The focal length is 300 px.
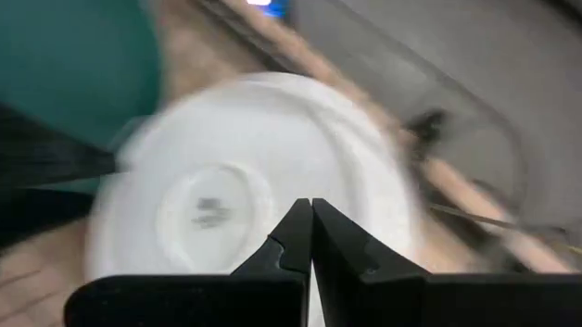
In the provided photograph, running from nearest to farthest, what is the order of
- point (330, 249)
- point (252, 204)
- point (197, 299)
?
point (197, 299), point (330, 249), point (252, 204)

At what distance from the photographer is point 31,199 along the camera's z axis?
20.2cm

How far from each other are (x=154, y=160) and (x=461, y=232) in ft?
0.877

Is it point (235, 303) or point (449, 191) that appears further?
point (449, 191)

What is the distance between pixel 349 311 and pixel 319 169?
192 millimetres

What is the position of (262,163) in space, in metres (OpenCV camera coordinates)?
(-0.024, 0.000, 0.259)

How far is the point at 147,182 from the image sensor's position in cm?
24.9

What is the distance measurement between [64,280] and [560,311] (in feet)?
1.191

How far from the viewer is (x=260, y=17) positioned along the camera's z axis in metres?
0.280

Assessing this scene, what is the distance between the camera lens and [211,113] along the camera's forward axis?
25.7 centimetres

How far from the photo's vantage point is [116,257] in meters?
0.237

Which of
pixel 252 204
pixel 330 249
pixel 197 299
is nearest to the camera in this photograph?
pixel 197 299

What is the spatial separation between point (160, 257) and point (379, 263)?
0.225 m

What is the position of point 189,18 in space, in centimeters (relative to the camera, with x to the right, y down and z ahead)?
(-10.1, -14.5, 29.8)

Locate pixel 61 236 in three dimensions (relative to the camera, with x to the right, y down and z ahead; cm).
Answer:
(-22.1, 7.1, 28.9)

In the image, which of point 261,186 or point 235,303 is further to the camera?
point 261,186

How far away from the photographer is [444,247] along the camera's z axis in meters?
0.259

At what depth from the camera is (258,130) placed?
260 mm

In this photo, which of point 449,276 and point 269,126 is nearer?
point 449,276

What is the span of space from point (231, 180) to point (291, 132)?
0.066m

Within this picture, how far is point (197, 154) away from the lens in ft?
0.846

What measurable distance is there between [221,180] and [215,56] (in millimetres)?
123

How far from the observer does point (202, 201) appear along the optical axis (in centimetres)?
25.6
